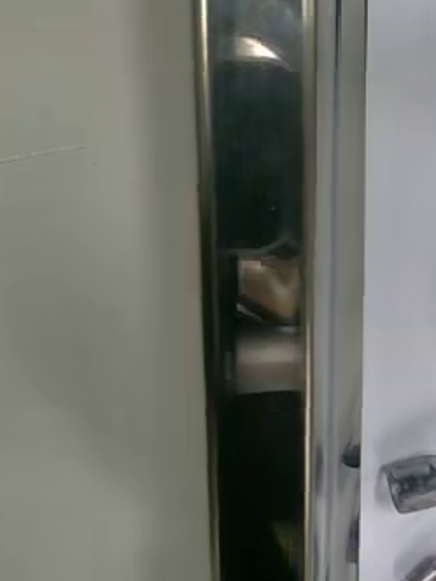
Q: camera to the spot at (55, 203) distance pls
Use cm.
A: 10.9 cm from the camera.
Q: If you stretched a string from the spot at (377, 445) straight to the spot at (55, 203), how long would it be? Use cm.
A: About 6.7 cm.
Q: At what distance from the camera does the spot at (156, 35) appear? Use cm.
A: Roughly 10.2 cm from the viewpoint.
